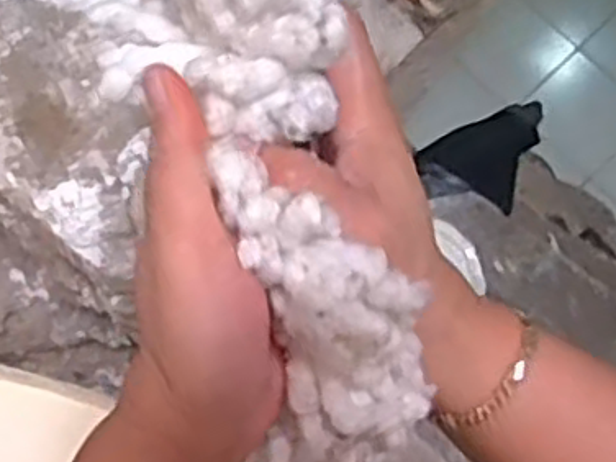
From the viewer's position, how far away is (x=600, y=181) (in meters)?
2.617

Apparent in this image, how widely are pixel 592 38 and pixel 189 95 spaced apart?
240.9cm

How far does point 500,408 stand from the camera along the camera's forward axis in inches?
13.15

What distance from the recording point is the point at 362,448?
30.3 centimetres

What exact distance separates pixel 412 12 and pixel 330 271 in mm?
432

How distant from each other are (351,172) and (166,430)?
10.9 cm

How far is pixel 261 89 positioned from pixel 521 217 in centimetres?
169.7

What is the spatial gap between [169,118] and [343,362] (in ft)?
0.298

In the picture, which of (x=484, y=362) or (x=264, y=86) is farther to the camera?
(x=484, y=362)

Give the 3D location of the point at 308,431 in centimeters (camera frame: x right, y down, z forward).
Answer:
(0.0, 6.6, 30.5)

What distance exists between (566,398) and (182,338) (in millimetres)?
142

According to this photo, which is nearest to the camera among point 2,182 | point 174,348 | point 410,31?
point 174,348

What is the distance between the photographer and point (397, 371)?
30.6 centimetres

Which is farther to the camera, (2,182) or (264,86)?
(2,182)

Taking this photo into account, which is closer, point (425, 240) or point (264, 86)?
point (264, 86)

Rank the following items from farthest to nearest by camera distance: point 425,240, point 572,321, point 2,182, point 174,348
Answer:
point 572,321, point 2,182, point 425,240, point 174,348

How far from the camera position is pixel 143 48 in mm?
321

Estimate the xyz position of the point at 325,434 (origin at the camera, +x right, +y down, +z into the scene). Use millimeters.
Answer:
(6, 67, 304)

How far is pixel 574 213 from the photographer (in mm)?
2151

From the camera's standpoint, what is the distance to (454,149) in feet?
5.962

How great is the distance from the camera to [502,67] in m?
2.567

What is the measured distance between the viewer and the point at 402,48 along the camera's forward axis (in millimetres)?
681

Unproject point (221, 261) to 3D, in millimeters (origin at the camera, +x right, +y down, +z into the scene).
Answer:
(-26, 9, 276)
